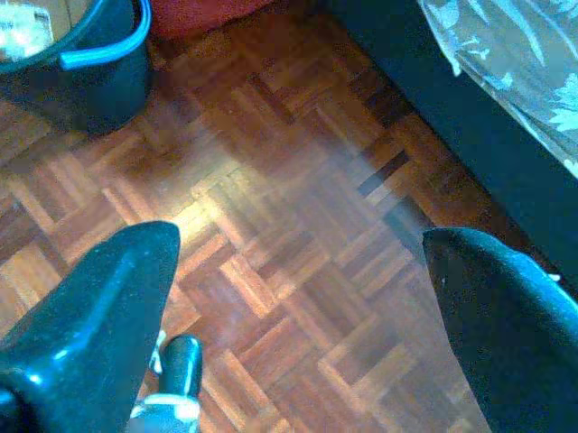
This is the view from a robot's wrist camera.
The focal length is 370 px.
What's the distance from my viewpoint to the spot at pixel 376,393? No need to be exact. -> Along the camera's viewing axis, the spot at pixel 376,393 is 66 centimeters out.
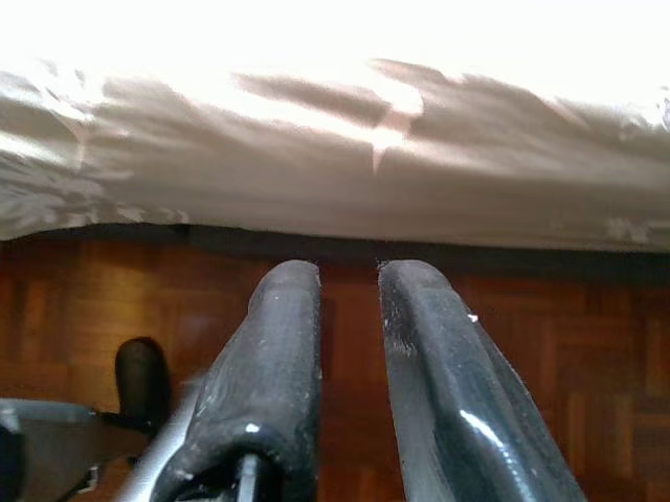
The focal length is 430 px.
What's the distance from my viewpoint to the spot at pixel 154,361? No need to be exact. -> Along the camera's viewing axis, the spot at pixel 154,361 is 65 centimeters out.
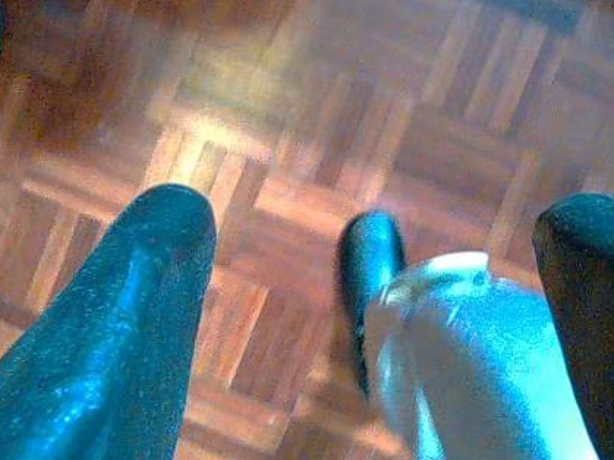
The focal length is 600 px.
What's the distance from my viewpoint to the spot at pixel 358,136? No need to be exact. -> Along the camera's viewing axis, the spot at pixel 358,136 is 66 centimeters out.
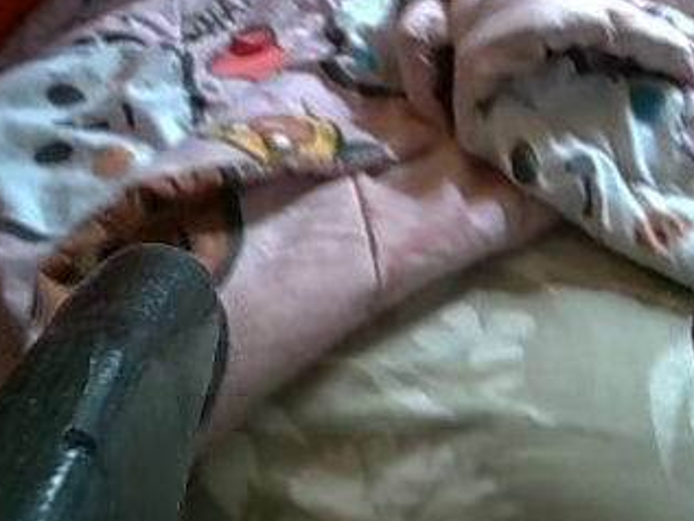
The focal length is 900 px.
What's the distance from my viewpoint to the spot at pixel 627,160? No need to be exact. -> Along the camera's viewing axis, the spot at pixel 627,160 is 47 centimeters out.
